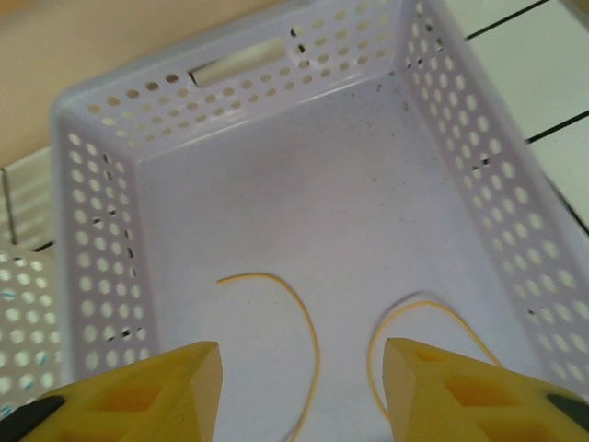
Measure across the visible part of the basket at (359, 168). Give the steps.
Physical size ≈ 26.4 cm
Opposite edges: (60, 232), (564, 211)
Size in the image = sqrt((564 - 60)^2 + (232 - 211)^2) = 504 px
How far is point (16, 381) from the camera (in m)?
0.206
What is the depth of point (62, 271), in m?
0.202
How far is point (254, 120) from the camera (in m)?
0.296
